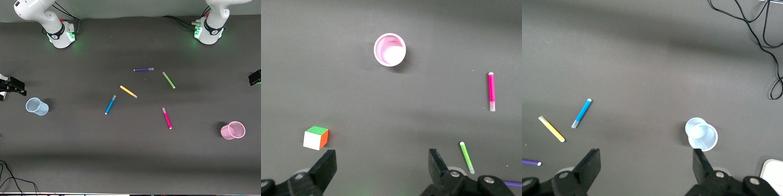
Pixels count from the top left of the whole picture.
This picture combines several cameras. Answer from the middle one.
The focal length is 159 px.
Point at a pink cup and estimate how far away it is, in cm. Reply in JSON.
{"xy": [390, 49], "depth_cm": 52.4}
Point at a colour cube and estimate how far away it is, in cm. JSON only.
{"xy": [316, 137], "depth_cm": 55.0}
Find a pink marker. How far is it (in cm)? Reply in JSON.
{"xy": [492, 91], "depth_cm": 52.2}
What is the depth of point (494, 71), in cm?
51.7
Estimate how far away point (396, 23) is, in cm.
51.1
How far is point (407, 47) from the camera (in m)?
0.523
